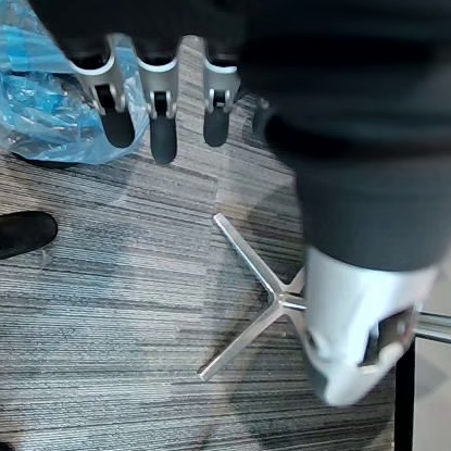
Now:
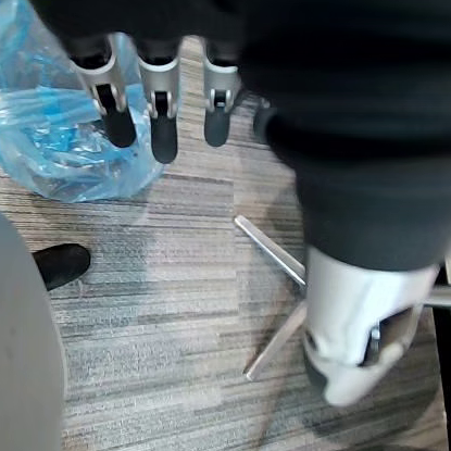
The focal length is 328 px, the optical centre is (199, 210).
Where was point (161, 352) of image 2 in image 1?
[116, 338]
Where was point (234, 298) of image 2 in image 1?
[200, 295]
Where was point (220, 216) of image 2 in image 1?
[199, 211]
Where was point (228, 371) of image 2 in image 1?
[182, 368]
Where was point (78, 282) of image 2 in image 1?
[42, 252]
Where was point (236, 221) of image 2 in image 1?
[215, 218]
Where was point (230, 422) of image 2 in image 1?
[176, 420]
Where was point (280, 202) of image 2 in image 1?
[262, 207]
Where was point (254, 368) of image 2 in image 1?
[209, 369]
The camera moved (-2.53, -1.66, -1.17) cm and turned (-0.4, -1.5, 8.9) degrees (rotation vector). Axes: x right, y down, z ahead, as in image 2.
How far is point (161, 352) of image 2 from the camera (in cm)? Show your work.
Same point in image 1: (116, 338)
Lens distortion: small
Corrected for the turn = (116, 338) rotated by (0.4, 1.5, -8.9) degrees = (146, 345)
Disparity in x = 146 - 161 = -15 px
Pixels from centre = 146 - 199 = -53 px
Depth = (focal length * move right - pixels from centre * move ahead) / disparity = (328 * (-2.53) - (-53) * (-1.17)) / (-15) = (-829.84 - 62.01) / (-15) = -891.85 / (-15) = 59.5 cm
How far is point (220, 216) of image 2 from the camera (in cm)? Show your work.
Same point in image 1: (199, 211)
Lens distortion: small
Corrected for the turn = (199, 211) rotated by (0.4, 1.5, -8.9) degrees = (208, 208)
Disparity in x = 208 - 220 = -12 px
Pixels from centre = 208 - 199 = 9 px
Depth = (focal length * move right - pixels from centre * move ahead) / disparity = (328 * (-2.53) - 9 * (-1.17)) / (-12) = (-829.84 - (-10.53)) / (-12) = -819.31 / (-12) = 68.3 cm
